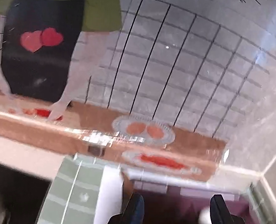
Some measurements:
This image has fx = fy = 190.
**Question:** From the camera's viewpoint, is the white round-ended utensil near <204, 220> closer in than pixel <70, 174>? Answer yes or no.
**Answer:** Yes.

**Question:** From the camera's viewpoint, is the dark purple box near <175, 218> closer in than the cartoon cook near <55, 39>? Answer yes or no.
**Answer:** Yes.

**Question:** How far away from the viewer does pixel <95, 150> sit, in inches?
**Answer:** 14.2 in.

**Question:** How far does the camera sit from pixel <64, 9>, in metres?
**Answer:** 0.261 m.

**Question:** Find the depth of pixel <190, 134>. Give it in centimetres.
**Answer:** 35.0 cm.

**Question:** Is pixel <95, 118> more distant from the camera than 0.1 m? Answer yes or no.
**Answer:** Yes.

